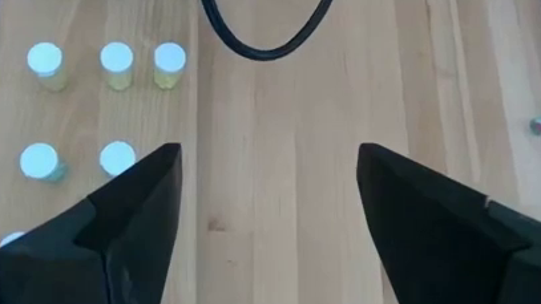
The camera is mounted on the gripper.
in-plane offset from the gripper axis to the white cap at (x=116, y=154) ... 9.3 cm to the left, 10.5 cm down
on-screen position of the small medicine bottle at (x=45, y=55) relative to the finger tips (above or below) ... above
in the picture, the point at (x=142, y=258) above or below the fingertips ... below
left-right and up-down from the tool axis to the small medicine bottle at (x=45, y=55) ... 15.4 cm to the left, 3.6 cm down
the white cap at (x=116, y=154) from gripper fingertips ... 24.5 cm
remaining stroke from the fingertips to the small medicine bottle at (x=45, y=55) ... 24.0 cm
